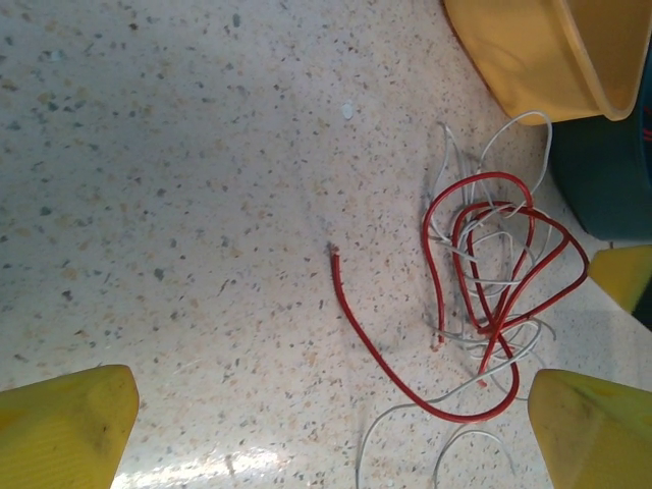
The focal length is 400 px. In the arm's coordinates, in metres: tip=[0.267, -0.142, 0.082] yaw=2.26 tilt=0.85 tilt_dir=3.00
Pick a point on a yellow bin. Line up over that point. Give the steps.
Yellow bin: pixel (564, 58)
Going straight down, the gripper lands at: (209, 344)
Offset right in the picture ~ 0.174 m
Offset up in the picture ~ 0.144 m
Picture right, in the arm's axes = (cos(yaw), sin(yaw)) = (cos(2.26), sin(2.26)) = (-0.636, 0.772)
Picture up, in the arm's axes = (-sin(yaw), cos(yaw)) = (-0.772, -0.636)
Move = offset right * picture right + offset up * picture up = 0.174 * (-0.636, 0.772) + 0.144 * (-0.772, -0.636) = (-0.222, 0.043) m
New position = tip + move = (0.267, -0.142) + (-0.222, 0.043) = (0.045, -0.099) m
Distance to move = sqrt((-0.222)**2 + 0.043**2) = 0.226 m
Lined up already (within 0.02 m)? 0.226 >= 0.02, so no
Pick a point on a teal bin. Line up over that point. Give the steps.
Teal bin: pixel (601, 157)
Going straight down, the gripper lands at: (209, 344)
Offset right in the picture ~ 0.281 m
Offset up in the picture ~ 0.111 m
Picture right, in the arm's axes = (cos(yaw), sin(yaw)) = (cos(2.26), sin(2.26)) = (-0.636, 0.772)
Picture up, in the arm's axes = (-sin(yaw), cos(yaw)) = (-0.772, -0.636)
Move = offset right * picture right + offset up * picture up = 0.281 * (-0.636, 0.772) + 0.111 * (-0.772, -0.636) = (-0.264, 0.146) m
New position = tip + move = (0.267, -0.142) + (-0.264, 0.146) = (0.003, 0.004) m
Distance to move = sqrt((-0.264)**2 + 0.146**2) = 0.302 m
Lined up already (within 0.02 m)? 0.302 >= 0.02, so no
